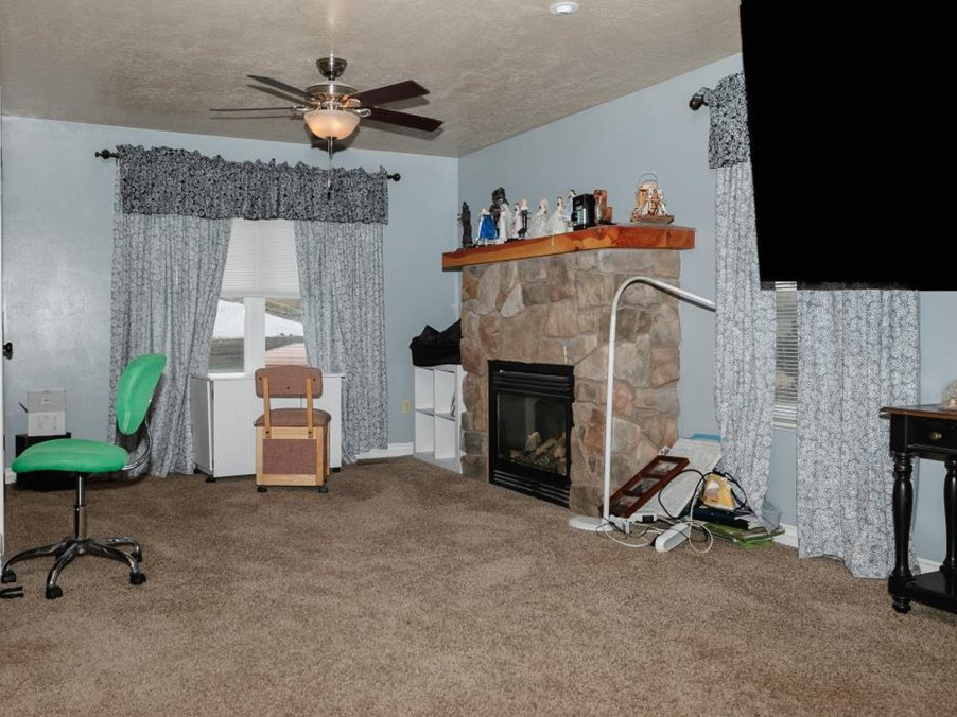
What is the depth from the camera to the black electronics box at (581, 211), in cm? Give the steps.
Edge pixels: (583, 193), (583, 229)
Real span across the line of sight ≈ 20.7 cm
Apparent span = 229 − 193 = 36 px
Focal length ≈ 790 px
Distance = focal length × real span / apparent span = 790 × 20.7 / 36 = 454.2 cm
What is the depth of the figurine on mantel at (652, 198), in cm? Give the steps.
Edge pixels: (652, 173), (652, 224)
Real span across the line of sight ≈ 28.1 cm
Apparent span = 224 − 173 = 51 px
Distance = focal length × real span / apparent span = 790 × 28.1 / 51 = 435.3 cm
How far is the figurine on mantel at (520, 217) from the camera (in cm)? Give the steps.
Edge pixels: (522, 199), (520, 239)
Real span across the line of sight ≈ 26.3 cm
Apparent span = √((522 − 520)² + (239 − 199)²) = 40 px
Distance = focal length × real span / apparent span = 790 × 26.3 / 40 = 519.4 cm
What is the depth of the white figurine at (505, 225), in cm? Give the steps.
Edge pixels: (507, 203), (502, 242)
Real span across the line of sight ≈ 26.6 cm
Apparent span = √((507 − 502)² + (242 − 203)²) = 39 px
Distance = focal length × real span / apparent span = 790 × 26.6 / 39 = 538.8 cm
